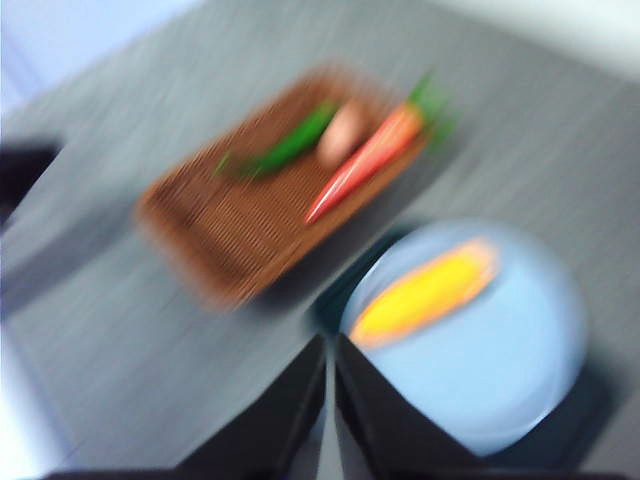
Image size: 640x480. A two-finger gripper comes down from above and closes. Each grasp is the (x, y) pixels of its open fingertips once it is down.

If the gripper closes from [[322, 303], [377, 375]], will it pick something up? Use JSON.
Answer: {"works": false, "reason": "slips"}

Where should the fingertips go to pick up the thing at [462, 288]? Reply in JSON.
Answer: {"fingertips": [[374, 260], [429, 328]]}

